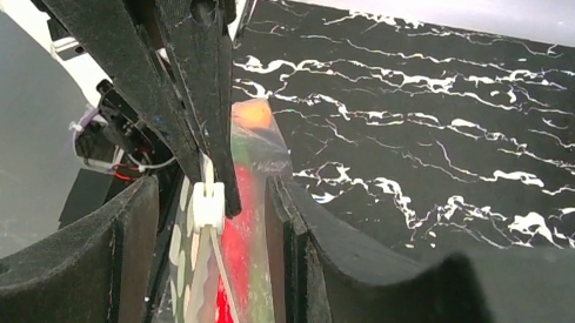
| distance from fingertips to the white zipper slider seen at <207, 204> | 0.8 inches. |
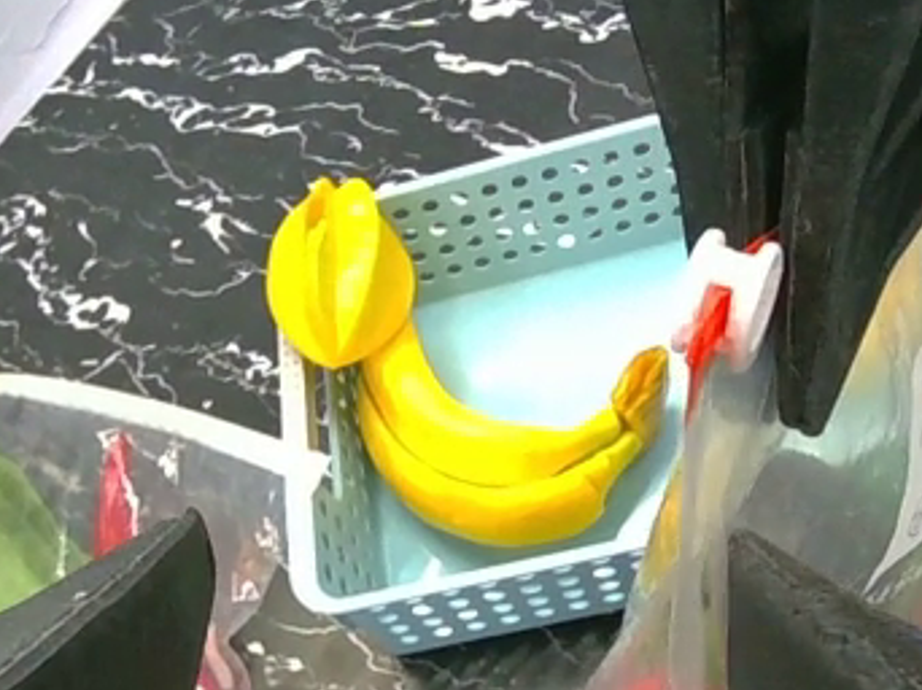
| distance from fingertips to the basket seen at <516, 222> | 15.6 inches. |
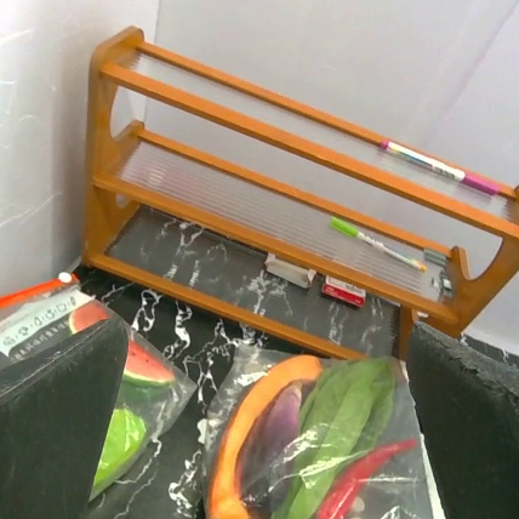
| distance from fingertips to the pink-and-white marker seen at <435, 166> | 17.6 inches. |
